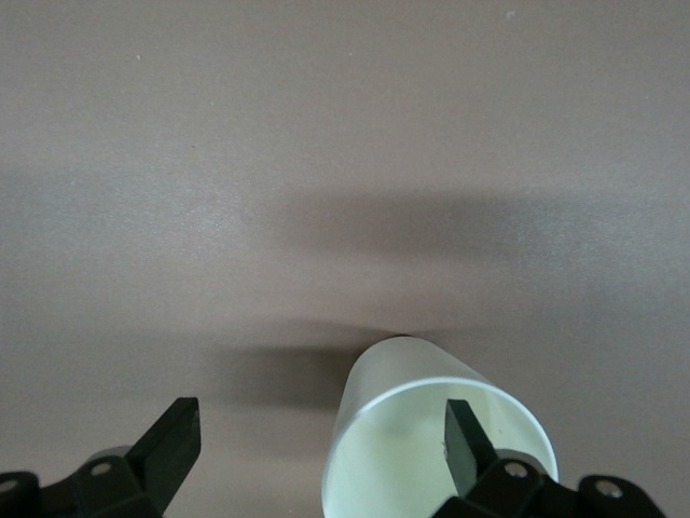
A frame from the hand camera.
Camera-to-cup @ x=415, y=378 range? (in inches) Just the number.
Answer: 5.6
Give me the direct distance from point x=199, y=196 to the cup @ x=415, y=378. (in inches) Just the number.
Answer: 5.2
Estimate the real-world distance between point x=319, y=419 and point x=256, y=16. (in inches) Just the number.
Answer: 7.9
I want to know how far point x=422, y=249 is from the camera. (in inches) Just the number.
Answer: 8.3
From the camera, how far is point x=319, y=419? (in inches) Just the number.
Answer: 8.6
